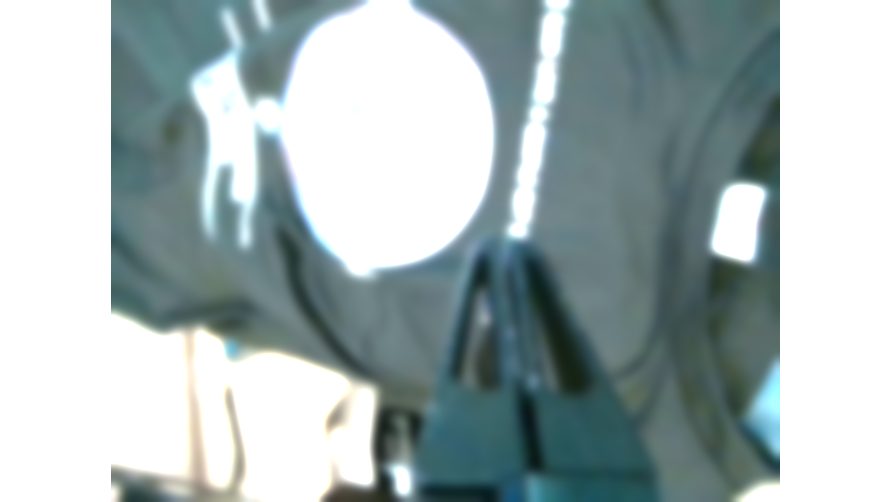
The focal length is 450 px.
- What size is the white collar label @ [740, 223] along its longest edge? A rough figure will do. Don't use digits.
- Three centimetres
